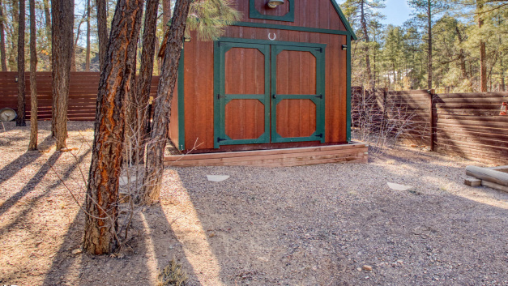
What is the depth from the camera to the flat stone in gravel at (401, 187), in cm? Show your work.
Edges: (386, 183), (411, 188)
Physical size across the view ≈ 32.1 cm
Apparent size = sqrt((411 - 386)^2 + (188 - 183)^2) = 25 px
Focal length ≈ 320 px
Distance = focal length * physical size / apparent size = 320 * 32.1 / 25 = 410.9 cm
